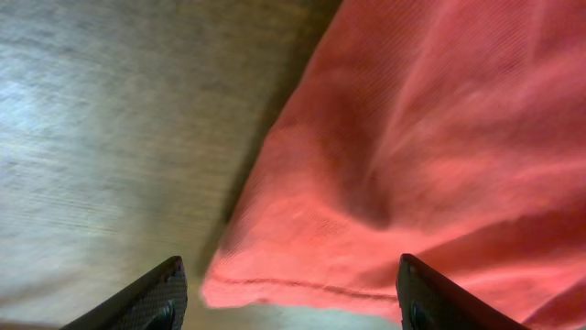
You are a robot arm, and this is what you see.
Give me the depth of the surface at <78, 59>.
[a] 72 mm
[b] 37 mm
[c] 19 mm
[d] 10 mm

[a] 72 mm

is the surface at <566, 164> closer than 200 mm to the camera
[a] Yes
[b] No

[a] Yes

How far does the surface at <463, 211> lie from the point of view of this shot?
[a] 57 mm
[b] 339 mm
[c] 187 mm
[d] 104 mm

[d] 104 mm

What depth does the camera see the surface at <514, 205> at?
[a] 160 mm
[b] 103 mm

[b] 103 mm

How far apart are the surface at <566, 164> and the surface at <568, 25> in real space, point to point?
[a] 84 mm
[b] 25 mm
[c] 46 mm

[c] 46 mm

